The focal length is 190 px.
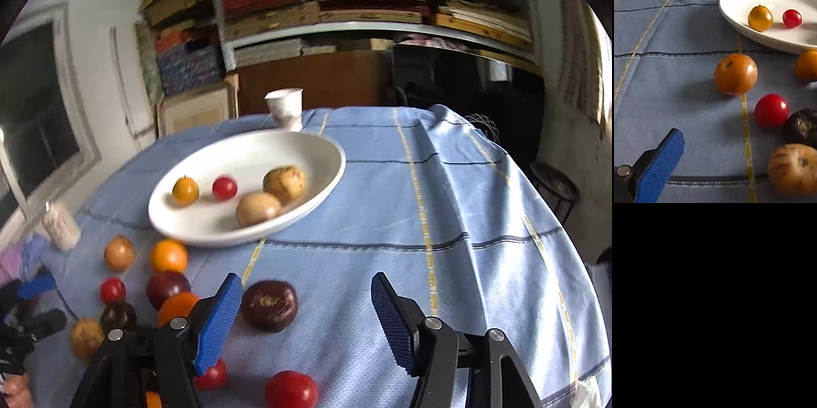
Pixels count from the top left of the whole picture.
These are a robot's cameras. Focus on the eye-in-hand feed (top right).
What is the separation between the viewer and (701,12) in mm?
339

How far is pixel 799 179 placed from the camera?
0.391 feet

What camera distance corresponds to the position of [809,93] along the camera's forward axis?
0.202 m

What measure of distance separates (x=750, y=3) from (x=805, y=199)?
339mm

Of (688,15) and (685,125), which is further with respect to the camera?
(688,15)

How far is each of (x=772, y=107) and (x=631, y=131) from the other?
0.143 metres

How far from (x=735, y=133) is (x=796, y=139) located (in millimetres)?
58

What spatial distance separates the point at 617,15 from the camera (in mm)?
360

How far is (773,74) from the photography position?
0.225 metres

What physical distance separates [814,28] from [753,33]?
0.138 m

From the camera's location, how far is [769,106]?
0.166 metres

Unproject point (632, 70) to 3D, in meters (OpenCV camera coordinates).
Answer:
(-0.116, -0.038, 0.246)

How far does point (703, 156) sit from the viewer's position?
168mm

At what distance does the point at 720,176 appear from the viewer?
6.15 inches

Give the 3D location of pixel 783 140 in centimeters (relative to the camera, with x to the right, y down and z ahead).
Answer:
(6.2, 3.8, 17.1)

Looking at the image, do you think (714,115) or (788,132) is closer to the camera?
(788,132)

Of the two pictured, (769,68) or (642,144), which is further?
(769,68)
